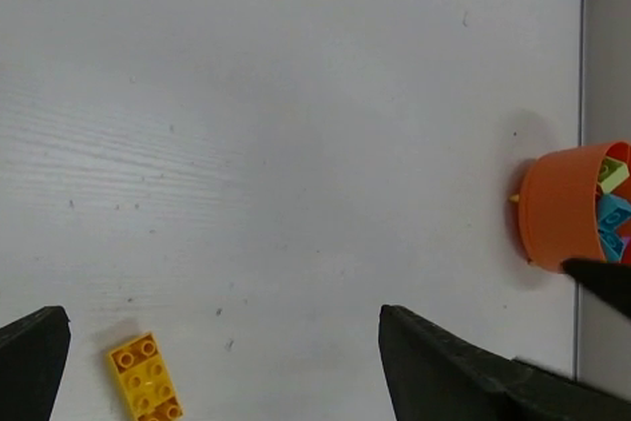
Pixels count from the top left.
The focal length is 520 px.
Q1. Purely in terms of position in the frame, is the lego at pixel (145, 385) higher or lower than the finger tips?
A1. The lego at pixel (145, 385) is lower in the frame.

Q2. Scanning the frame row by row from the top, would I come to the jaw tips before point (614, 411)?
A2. Yes.

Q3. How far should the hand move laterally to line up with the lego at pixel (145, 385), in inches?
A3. Should be 2.2in left.

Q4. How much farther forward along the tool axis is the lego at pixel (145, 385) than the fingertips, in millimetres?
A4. 68mm along the approach axis.

